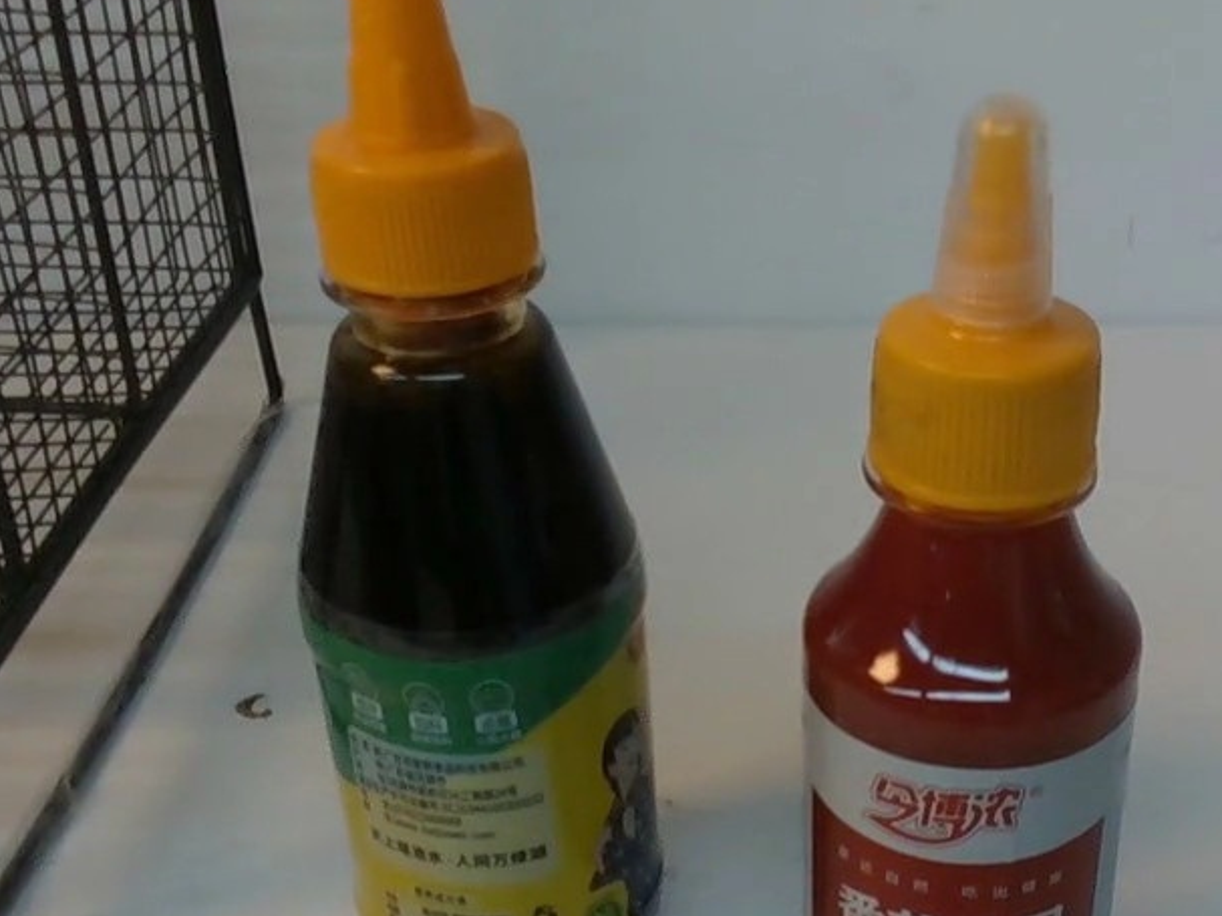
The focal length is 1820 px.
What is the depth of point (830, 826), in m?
0.281
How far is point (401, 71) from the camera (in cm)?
25.4
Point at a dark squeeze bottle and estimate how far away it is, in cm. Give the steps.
Position in the image: (472, 590)
Edge pixels: (307, 494), (610, 469)
Size in the image = √((610 − 307)² + (494 − 469)²) = 304 px
Real size ≈ 4.7 cm
Distance from the camera = focal length × real size ÷ size in the image = 1820 × 4.7 ÷ 304 = 28.1 cm
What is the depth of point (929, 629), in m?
0.251
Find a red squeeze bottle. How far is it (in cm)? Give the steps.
Position in the image: (973, 709)
Edge pixels: (815, 592), (1140, 634)
Size in the image = √((1140 − 815)² + (634 − 592)²) = 328 px
Real size ≈ 4.7 cm
Distance from the camera = focal length × real size ÷ size in the image = 1820 × 4.7 ÷ 328 = 26.1 cm
